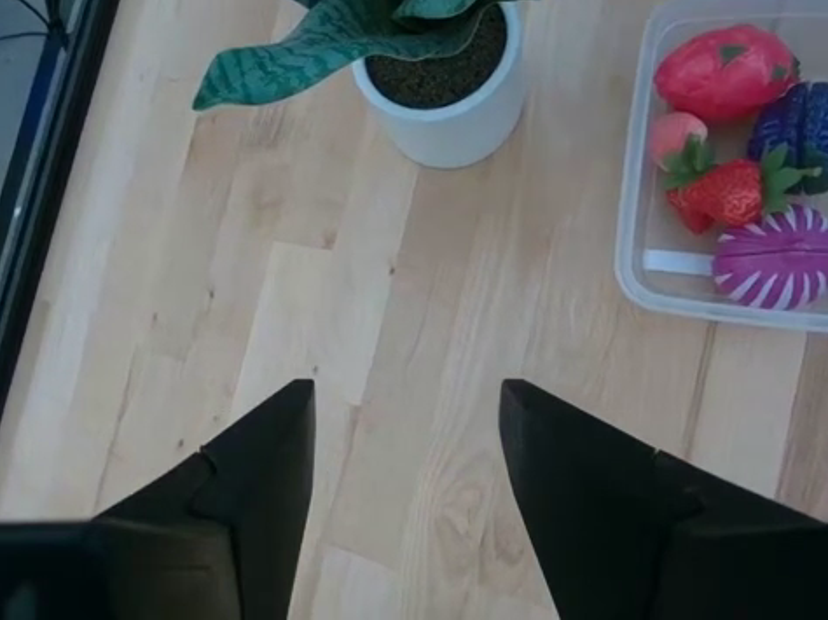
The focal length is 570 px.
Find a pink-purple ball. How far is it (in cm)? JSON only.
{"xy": [776, 261], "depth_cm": 27.7}
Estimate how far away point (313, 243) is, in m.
0.40
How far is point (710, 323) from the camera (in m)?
0.32
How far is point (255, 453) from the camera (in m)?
0.07
